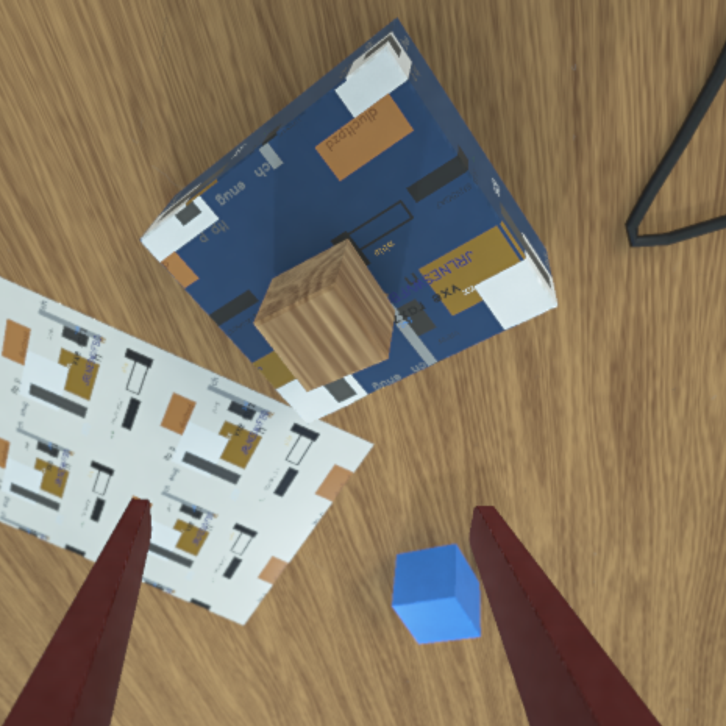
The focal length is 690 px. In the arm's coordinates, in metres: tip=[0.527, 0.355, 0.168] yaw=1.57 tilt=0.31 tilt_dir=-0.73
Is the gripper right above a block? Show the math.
Block: at (327, 317)
Spot straight below the gripper: (369, 257)
Offset right in the picture ≈ -0.010 m
Offset up in the picture ≈ -0.005 m
Picture right, in the arm's axes = (cos(yaw), sin(yaw)) = (cos(1.57), sin(1.57)) = (0.001, 1.000)
Picture up, in the arm's axes = (-sin(yaw), cos(yaw)) = (-1.000, 0.001)
Move = offset right × picture right + offset up × picture up = -0.010 × (0.001, 1.000) + (-0.005) × (-1.000, 0.001) = (0.005, -0.010) m
New position = tip + move = (0.527, 0.355) + (0.005, -0.010) = (0.532, 0.345) m
Distance to move = √(0.005² + (-0.010)²) = 0.011 m
Lined up (within 0.02 m)? 0.011 < 0.02, so yes
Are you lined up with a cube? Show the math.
Cube: at (437, 595)
Spot straight below the gripper: (369, 257)
Offset right in the picture ≈ 0.057 m
Offset up in the picture ≈ -0.205 m
Picture right, in the arm's axes = (cos(yaw), sin(yaw)) = (cos(1.57), sin(1.57)) = (0.001, 1.000)
Picture up, in the arm's axes = (-sin(yaw), cos(yaw)) = (-1.000, 0.001)
Move = offset right × picture right + offset up × picture up = 0.057 × (0.001, 1.000) + (-0.205) × (-1.000, 0.001) = (0.205, 0.057) m
New position = tip + move = (0.527, 0.355) + (0.205, 0.057) = (0.732, 0.412) m
Distance to move = √(0.205² + 0.057²) = 0.213 m
Lined up (within 0.02 m)? 0.213 ≥ 0.02, so no
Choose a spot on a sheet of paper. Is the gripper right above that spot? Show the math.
Sheet of paper: at (78, 425)
Spot straight below the gripper: (369, 257)
Offset right in the picture ≈ -0.161 m
Offset up in the picture ≈ -0.156 m
Picture right, in the arm's axes = (cos(yaw), sin(yaw)) = (cos(1.57), sin(1.57)) = (0.001, 1.000)
Picture up, in the arm's axes = (-sin(yaw), cos(yaw)) = (-1.000, 0.001)
Move = offset right × picture right + offset up × picture up = -0.161 × (0.001, 1.000) + (-0.156) × (-1.000, 0.001) = (0.156, -0.161) m
New position = tip + move = (0.527, 0.355) + (0.156, -0.161) = (0.683, 0.194) m
Distance to move = √(0.156² + (-0.161)²) = 0.224 m
Lined up (within 0.02 m)? 0.224 ≥ 0.02, so no
